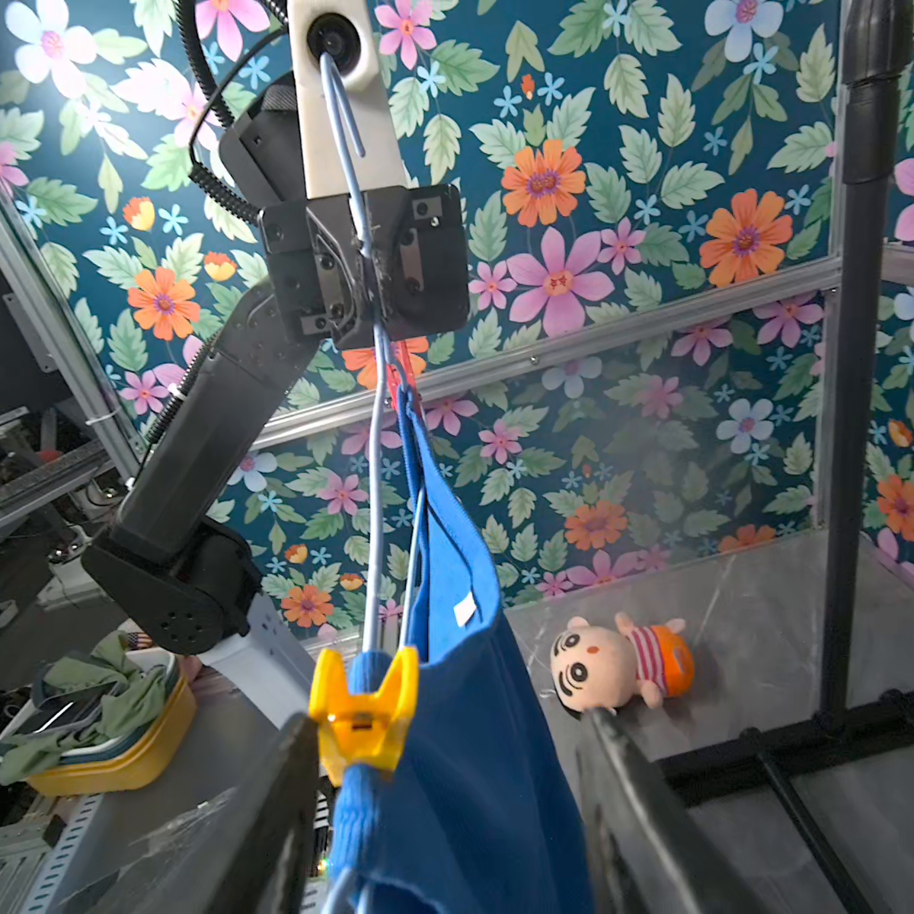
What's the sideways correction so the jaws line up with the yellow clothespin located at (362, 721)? left by 13 mm
